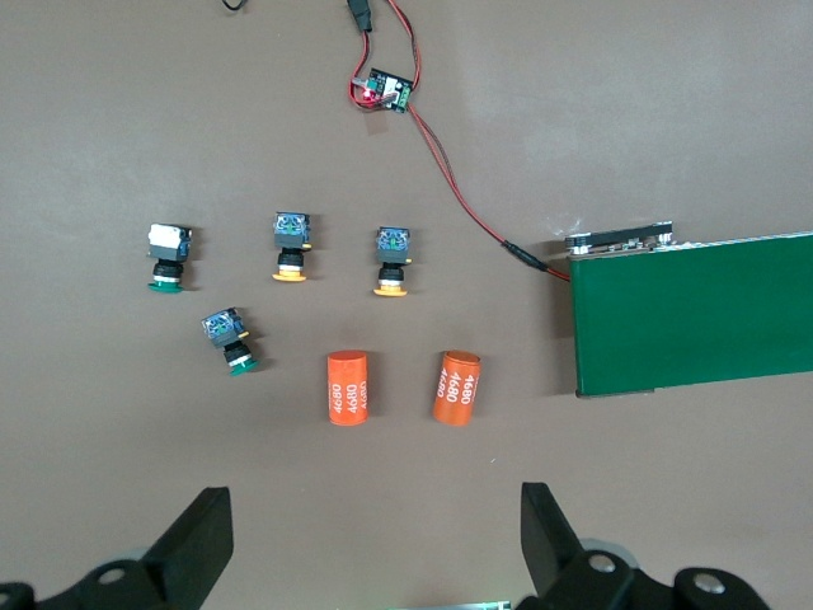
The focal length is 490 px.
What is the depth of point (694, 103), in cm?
54.0
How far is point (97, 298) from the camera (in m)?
0.606
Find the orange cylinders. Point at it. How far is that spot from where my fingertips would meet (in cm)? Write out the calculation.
Where the fingertips would meet: at (379, 496), depth ≈ 16.4 cm
Orange cylinders: at (347, 388), depth ≈ 57.1 cm
Forward = object depth - fingertip depth = 57.1 - 16.4 = 40.7 cm
Right of the fingertips ≈ -6.3 cm
Down from the fingertips ≈ 2.8 cm
Distance = √(forward² + right² + down²) = √(40.7² + (-6.3)² + 2.8²) = 41.3 cm
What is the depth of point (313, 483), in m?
0.644
